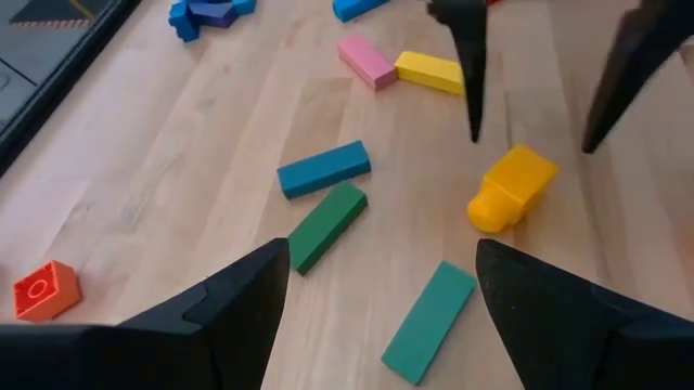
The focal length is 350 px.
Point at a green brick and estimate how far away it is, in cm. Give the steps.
Position in the image: (420, 336)
Opposite edges: (410, 311), (446, 332)
Span in pixels = √((446 − 410)² + (332 − 311)²) = 42 px
Physical span ≈ 2.4 cm
Depth = focal length × physical span / span in pixels = 350 × 2.4 / 42 = 20.0 cm
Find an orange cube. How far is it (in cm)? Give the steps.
Position in the image: (47, 291)
Opposite edges: (32, 273), (57, 314)
Span in pixels = √((57 − 32)² + (314 − 273)²) = 48 px
Physical span ≈ 3.6 cm
Depth = focal length × physical span / span in pixels = 350 × 3.6 / 48 = 26.2 cm
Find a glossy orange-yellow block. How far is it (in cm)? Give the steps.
Position in the image: (518, 178)
Opposite edges: (480, 229), (535, 154)
Span in pixels = √((535 − 480)² + (229 − 154)²) = 93 px
Physical span ≈ 6.1 cm
Depth = focal length × physical span / span in pixels = 350 × 6.1 / 93 = 23.0 cm
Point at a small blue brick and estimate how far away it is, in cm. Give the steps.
Position in the image: (309, 174)
Opposite edges: (281, 184), (366, 155)
Span in pixels = √((366 − 281)² + (184 − 155)²) = 90 px
Physical span ≈ 7.1 cm
Depth = focal length × physical span / span in pixels = 350 × 7.1 / 90 = 27.6 cm
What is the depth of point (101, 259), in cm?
28.5
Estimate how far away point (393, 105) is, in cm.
31.9
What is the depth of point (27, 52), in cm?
223.3
